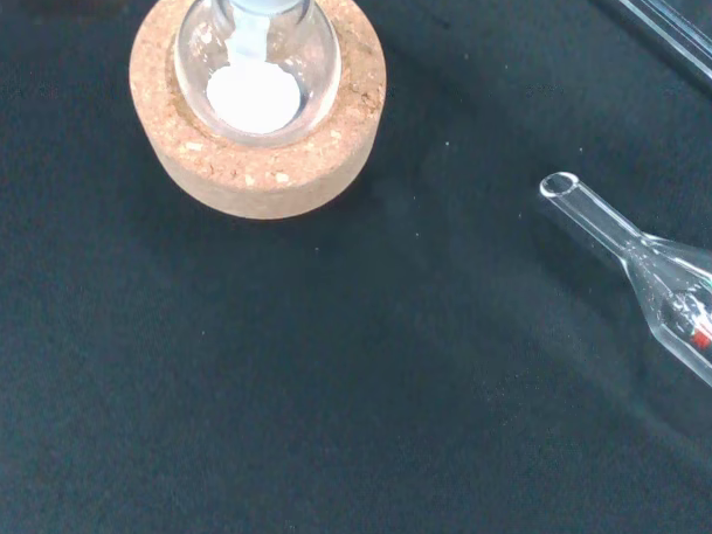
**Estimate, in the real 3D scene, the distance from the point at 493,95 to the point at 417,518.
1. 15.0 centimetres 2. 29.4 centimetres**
1.

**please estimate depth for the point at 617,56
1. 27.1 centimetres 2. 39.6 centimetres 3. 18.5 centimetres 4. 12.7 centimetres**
1.

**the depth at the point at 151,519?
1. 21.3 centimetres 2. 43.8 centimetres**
1.

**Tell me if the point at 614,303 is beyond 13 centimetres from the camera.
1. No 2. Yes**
2.

